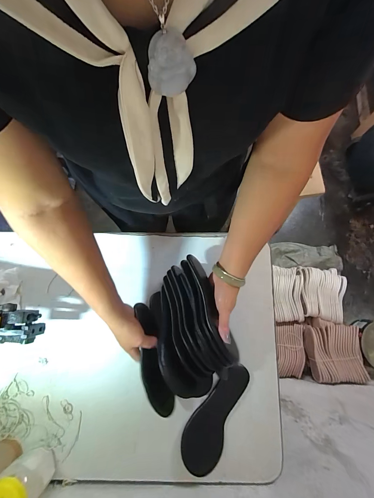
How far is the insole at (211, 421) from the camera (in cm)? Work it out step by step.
Edges: (237, 364), (195, 476)
Physical size ~ 25.4 cm
Size in pixels = sqrt((237 - 195)**2 + (476 - 364)**2) = 120 px
Focal length ~ 240 px
Distance = focal length * physical size / size in pixels = 240 * 25.4 / 120 = 50.8 cm
